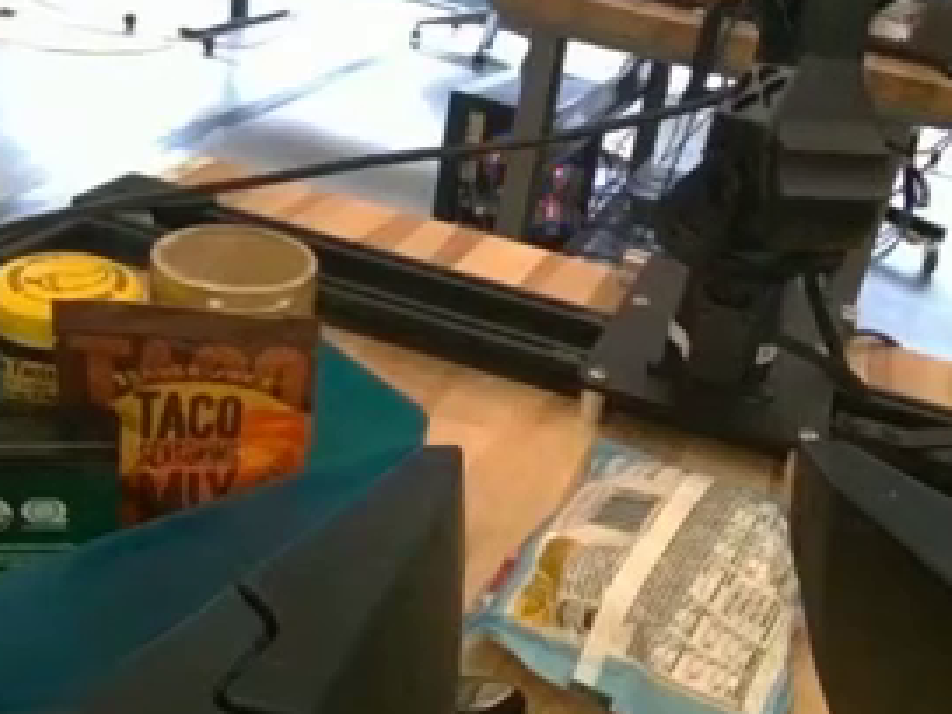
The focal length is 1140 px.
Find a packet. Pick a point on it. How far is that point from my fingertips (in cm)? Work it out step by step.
Where the fingertips would meet: pixel (648, 499), depth ≈ 11.0 cm
Packet: pixel (642, 603), depth ≈ 38.9 cm
Forward = object depth - fingertip depth = 38.9 - 11.0 = 27.9 cm
Right of the fingertips ≈ 2.4 cm
Down from the fingertips ≈ 8.5 cm
Total distance = sqrt(forward^2 + right^2 + down^2) = sqrt(27.9^2 + 2.4^2 + 8.5^2) = 29.3 cm
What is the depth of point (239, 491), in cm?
38.6
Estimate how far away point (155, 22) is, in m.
4.492
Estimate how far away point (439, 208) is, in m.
2.791
